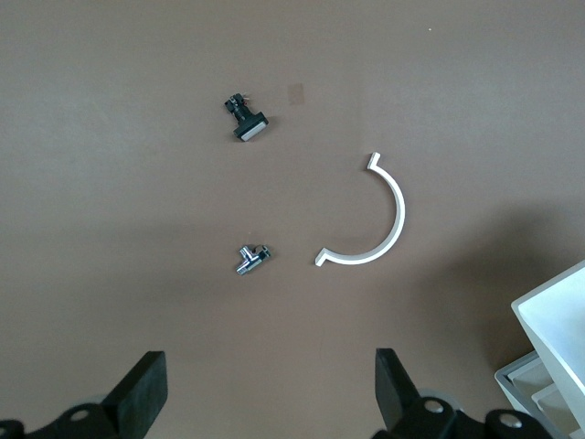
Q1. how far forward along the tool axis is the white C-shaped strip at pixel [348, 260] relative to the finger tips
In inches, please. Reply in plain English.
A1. The remaining forward travel before the fingers are even with the white C-shaped strip at pixel [348, 260] is 15.3 inches.

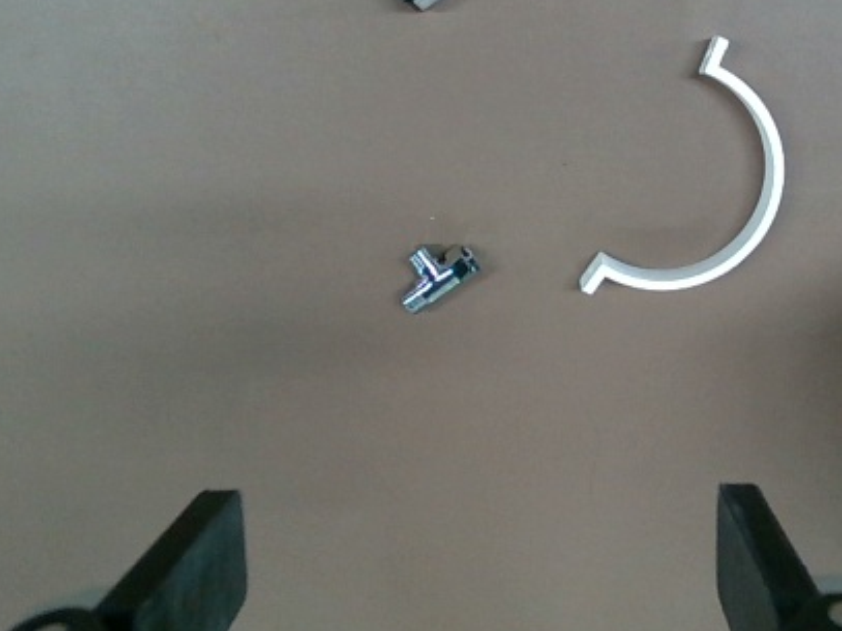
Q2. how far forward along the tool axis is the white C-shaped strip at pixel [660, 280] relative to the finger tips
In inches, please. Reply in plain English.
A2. The remaining forward travel before the fingers are even with the white C-shaped strip at pixel [660, 280] is 15.3 inches.

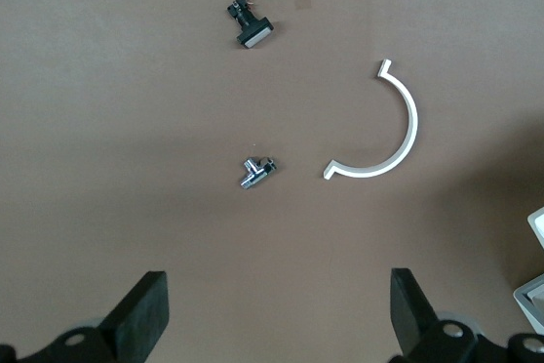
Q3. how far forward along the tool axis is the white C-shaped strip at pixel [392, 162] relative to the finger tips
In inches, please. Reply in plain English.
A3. The remaining forward travel before the fingers are even with the white C-shaped strip at pixel [392, 162] is 15.5 inches.

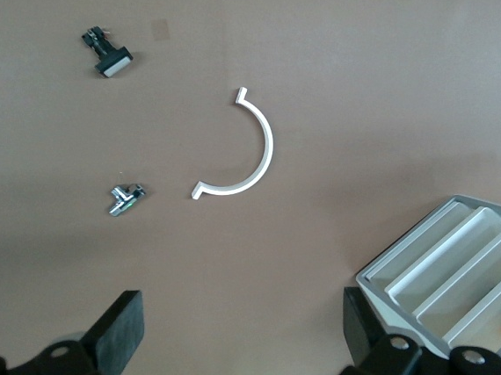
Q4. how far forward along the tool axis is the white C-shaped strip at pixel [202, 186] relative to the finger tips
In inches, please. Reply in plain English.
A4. The remaining forward travel before the fingers are even with the white C-shaped strip at pixel [202, 186] is 15.1 inches.

